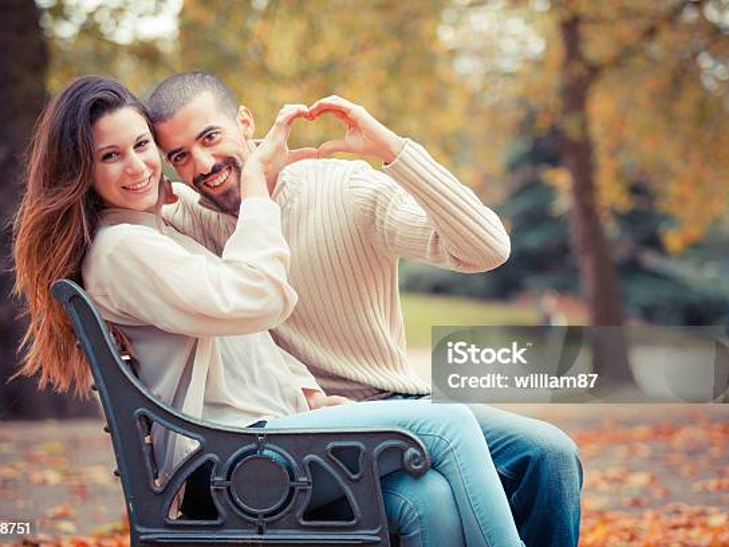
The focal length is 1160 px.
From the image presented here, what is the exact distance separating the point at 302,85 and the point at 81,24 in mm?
2554

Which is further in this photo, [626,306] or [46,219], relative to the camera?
[626,306]

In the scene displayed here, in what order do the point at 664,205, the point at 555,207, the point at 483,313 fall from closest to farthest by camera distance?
the point at 664,205, the point at 555,207, the point at 483,313

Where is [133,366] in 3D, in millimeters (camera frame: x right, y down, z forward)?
(-566, 228, 2835)

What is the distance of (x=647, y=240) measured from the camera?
103 ft

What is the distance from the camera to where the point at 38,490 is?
22.7 ft

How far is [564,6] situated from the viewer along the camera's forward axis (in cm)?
1261

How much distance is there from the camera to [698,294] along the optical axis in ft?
103

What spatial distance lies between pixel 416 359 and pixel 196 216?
19035 mm

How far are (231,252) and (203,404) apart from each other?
0.40 meters

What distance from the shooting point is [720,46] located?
1344cm

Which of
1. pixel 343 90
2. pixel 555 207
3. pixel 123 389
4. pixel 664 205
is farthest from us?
pixel 555 207

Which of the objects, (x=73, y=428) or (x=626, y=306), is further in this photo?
(x=626, y=306)

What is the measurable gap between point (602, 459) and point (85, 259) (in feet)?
23.1

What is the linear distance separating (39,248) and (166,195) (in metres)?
0.41

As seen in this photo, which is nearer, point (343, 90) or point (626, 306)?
point (343, 90)

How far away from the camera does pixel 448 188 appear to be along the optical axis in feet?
9.17

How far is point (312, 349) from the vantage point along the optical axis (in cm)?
320

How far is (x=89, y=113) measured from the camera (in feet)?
9.14

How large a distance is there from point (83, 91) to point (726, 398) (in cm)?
197

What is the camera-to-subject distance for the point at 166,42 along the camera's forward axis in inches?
503

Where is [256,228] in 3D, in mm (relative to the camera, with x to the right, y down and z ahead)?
(-247, -103, 2647)

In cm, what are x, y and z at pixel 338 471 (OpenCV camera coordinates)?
(-6, 43, 252)
